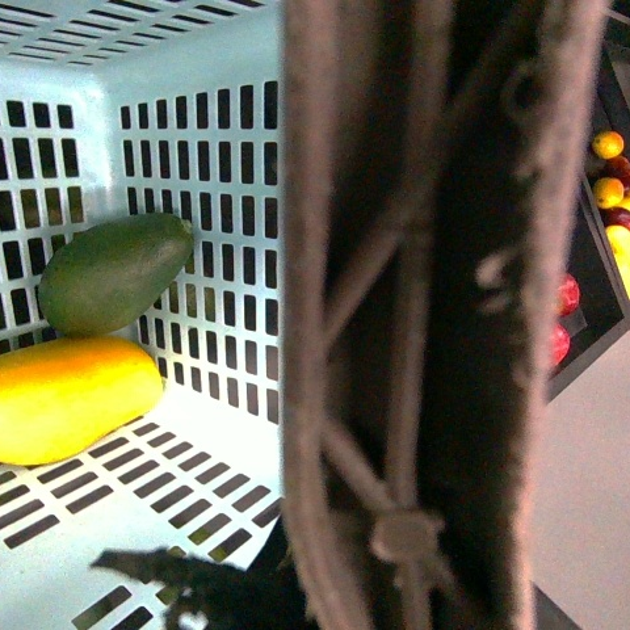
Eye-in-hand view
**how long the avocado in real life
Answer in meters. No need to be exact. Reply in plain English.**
In real life, the avocado is about 0.09 metres long.

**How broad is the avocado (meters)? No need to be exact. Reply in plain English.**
A gripper closing on the avocado needs an opening of about 0.05 metres.

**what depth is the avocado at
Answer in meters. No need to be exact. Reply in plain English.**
From the viewpoint of this photo, the avocado is 0.27 metres away.

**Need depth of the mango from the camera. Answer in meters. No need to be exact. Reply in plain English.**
From the viewpoint of this photo, the mango is 0.26 metres away.

